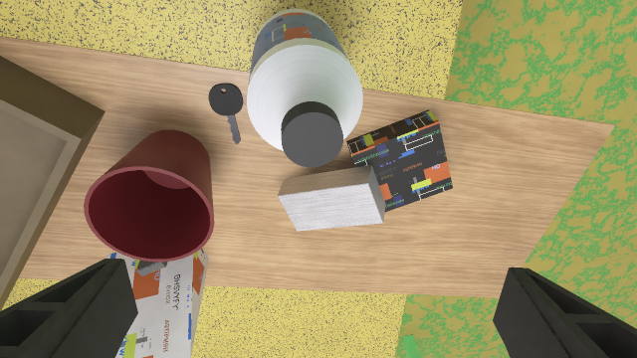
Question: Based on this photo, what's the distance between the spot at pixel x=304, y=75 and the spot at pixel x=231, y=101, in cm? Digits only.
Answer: 14.0

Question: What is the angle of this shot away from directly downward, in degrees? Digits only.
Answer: 34

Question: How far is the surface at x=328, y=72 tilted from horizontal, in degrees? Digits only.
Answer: 55

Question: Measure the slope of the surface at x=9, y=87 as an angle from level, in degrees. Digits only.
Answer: 90

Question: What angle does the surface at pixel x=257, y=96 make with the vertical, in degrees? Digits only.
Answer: 35

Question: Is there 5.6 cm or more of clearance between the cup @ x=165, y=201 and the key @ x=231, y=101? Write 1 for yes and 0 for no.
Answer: 0

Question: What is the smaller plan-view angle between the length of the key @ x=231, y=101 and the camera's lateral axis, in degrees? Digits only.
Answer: 84

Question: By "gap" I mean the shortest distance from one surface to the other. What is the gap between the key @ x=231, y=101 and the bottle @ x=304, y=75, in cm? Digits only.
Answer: 2.2

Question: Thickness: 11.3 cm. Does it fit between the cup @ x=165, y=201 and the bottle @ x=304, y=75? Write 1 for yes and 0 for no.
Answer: 0

